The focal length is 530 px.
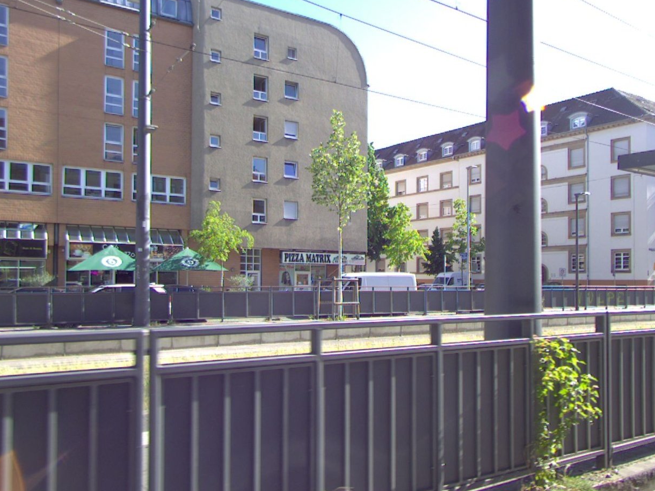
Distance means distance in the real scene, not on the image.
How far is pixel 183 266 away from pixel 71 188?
8405mm

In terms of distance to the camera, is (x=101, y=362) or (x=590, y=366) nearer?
(x=590, y=366)

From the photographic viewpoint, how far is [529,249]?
3.44 meters

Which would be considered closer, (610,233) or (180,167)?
(180,167)

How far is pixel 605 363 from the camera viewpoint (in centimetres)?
347

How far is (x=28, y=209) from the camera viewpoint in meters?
29.3

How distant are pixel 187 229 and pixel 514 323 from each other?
26.4 meters

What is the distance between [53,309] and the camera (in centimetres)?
1244

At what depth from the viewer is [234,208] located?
115 feet

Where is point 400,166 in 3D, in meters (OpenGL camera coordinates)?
(9.20, 9.51, -67.48)

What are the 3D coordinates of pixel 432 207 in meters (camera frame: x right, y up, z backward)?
(12.52, 4.23, -63.33)

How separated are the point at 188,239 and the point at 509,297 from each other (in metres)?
33.0

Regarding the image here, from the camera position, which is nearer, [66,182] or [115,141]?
[66,182]

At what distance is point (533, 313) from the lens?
298 cm

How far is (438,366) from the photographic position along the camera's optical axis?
859cm

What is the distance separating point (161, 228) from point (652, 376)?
3293 cm

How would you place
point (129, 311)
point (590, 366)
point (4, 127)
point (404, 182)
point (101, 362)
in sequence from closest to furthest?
point (590, 366)
point (101, 362)
point (129, 311)
point (4, 127)
point (404, 182)

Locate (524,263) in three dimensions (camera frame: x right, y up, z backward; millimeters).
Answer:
(1271, -115, -3447)

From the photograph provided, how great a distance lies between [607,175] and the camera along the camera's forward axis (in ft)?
159

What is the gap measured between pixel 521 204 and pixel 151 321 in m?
11.5

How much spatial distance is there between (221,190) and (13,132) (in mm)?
12048

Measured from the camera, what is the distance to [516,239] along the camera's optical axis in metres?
3.44

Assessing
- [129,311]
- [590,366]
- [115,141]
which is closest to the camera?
[590,366]
